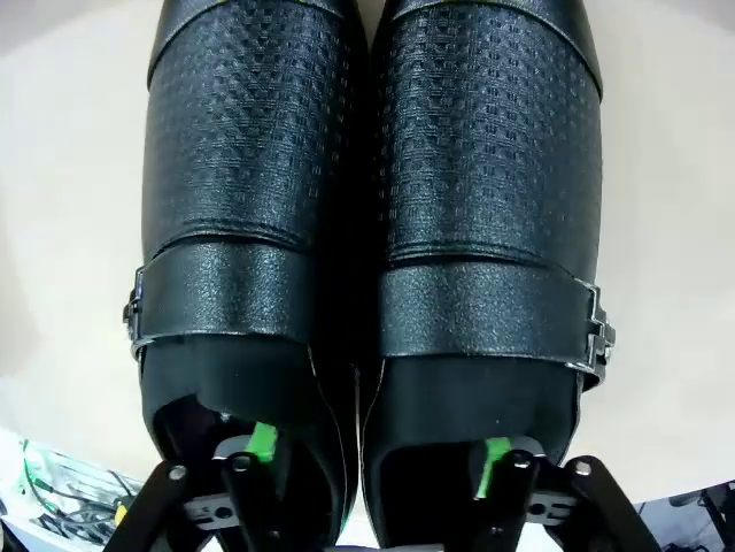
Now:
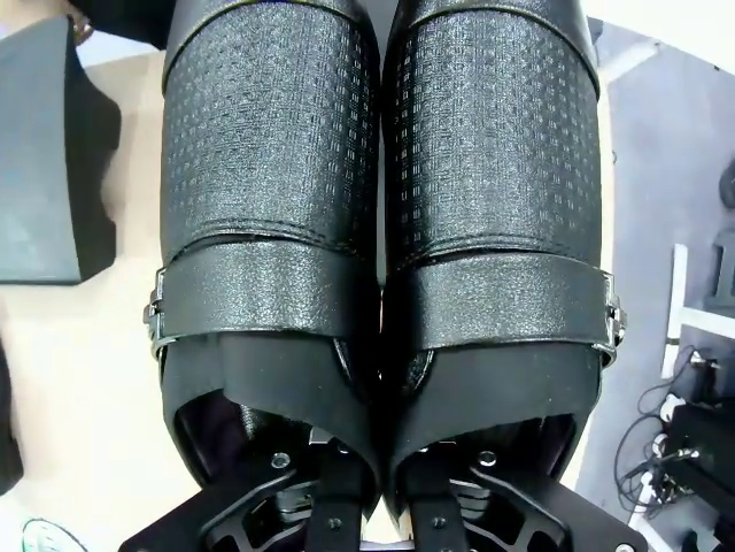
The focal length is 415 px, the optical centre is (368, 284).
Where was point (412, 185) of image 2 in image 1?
moved
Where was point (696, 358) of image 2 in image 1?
out of view
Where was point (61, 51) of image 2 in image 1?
out of view
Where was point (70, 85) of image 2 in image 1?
out of view
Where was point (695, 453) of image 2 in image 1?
out of view
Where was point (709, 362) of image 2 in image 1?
out of view
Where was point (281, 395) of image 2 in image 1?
moved
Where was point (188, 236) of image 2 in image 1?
moved
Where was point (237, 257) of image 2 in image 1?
moved
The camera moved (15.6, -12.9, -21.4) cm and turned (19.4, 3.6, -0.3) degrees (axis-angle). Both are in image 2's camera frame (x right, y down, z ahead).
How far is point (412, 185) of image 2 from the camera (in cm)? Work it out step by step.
In image 1: it moved, so can't triangulate
Depth by eye ~ 11.8 cm
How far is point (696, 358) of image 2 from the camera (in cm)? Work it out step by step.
In image 1: out of view, so can't triangulate
Depth by eye ~ 119.0 cm
